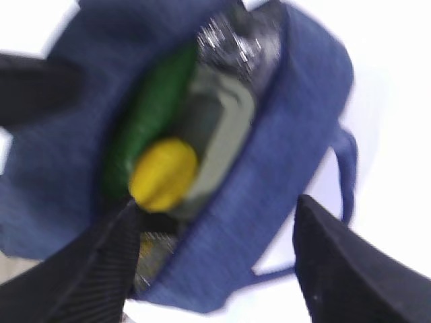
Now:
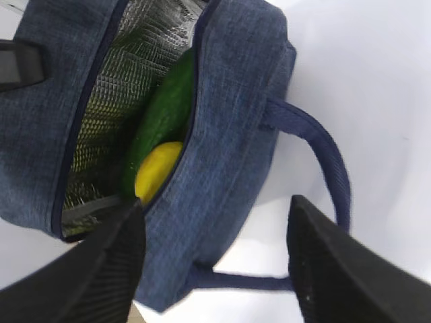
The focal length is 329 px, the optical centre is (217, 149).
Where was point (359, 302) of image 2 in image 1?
on the gripper
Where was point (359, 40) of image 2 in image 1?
[383, 64]
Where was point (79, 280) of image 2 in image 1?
on the gripper
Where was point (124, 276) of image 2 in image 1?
on the gripper
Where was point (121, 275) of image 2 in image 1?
on the gripper
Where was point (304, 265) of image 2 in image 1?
on the gripper
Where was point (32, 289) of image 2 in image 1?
on the gripper
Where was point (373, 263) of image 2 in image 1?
on the gripper
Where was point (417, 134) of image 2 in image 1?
out of view
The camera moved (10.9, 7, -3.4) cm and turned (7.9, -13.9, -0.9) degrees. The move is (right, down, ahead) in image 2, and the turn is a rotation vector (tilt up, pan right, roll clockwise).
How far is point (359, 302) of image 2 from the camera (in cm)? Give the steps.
Match in image 1: it moves with the camera, so can't triangulate
Depth by eye ≈ 6.6 cm
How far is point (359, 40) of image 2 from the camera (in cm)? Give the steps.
Match in image 1: (383, 64)
Lens distortion: small
With the camera's turn undone = (383, 64) rotated by (-7.9, 13.9, 0.9) degrees = (494, 104)
Shift in x = 494 − 359 = 135 px
Pixels from centre = 494 − 217 = 277 px
Depth = (focal length × move right − pixels from centre × move ahead) ÷ shift = (329 × 10.9 − 277 × (-3.4)) ÷ 135 = (3586.1 − (-941.8)) ÷ 135 = 4527.9 ÷ 135 = 33.5 cm
